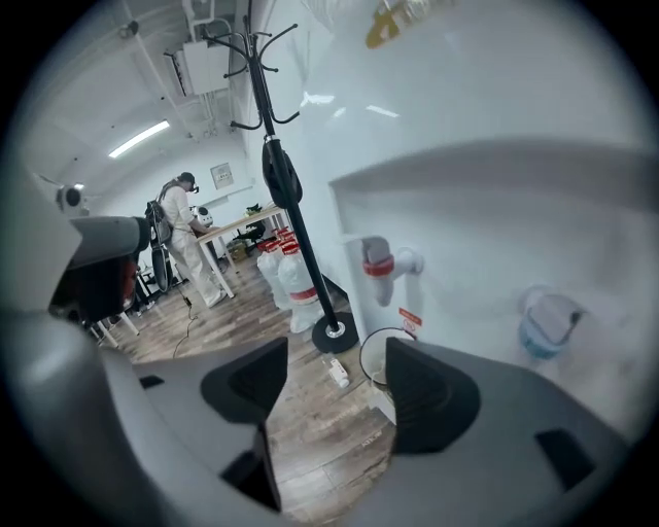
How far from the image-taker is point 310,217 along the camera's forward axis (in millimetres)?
1121

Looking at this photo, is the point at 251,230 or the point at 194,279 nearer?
the point at 194,279

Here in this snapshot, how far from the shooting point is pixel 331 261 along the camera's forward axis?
1.151 m

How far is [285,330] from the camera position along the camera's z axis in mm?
1028

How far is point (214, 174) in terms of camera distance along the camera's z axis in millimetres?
3024

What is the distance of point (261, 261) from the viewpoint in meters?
1.139

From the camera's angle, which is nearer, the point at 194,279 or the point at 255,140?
the point at 194,279

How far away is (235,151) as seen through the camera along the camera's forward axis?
122.01 inches

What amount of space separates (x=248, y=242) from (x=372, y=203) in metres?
4.021

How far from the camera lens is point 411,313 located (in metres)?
0.175

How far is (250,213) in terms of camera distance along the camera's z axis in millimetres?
2069

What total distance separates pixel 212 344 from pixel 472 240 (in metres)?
1.608

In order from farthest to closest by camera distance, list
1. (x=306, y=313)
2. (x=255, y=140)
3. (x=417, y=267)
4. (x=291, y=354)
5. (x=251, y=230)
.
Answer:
(x=251, y=230), (x=255, y=140), (x=306, y=313), (x=291, y=354), (x=417, y=267)

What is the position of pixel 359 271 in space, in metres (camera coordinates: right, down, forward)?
(0.036, 0.015, 0.207)

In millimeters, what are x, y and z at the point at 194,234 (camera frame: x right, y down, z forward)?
(-1511, -283, 1342)

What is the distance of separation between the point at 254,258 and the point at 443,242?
327.6 centimetres

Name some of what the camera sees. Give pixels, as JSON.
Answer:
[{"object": "cup", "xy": [377, 349]}]

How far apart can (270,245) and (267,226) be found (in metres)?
2.714
